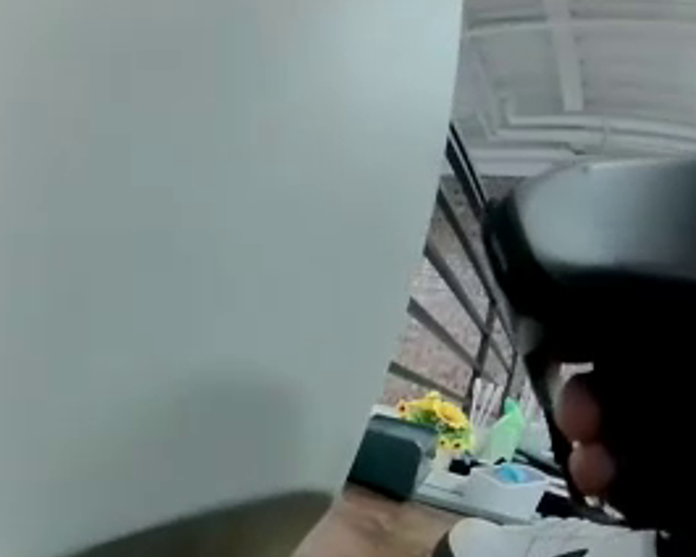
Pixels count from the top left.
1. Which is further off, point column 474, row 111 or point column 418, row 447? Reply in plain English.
Between point column 474, row 111 and point column 418, row 447, the greater distance from the camera belongs to point column 474, row 111.
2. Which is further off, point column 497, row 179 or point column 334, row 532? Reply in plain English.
Between point column 497, row 179 and point column 334, row 532, the greater distance from the camera belongs to point column 497, row 179.
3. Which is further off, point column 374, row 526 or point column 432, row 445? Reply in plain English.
Between point column 374, row 526 and point column 432, row 445, the greater distance from the camera belongs to point column 432, row 445.
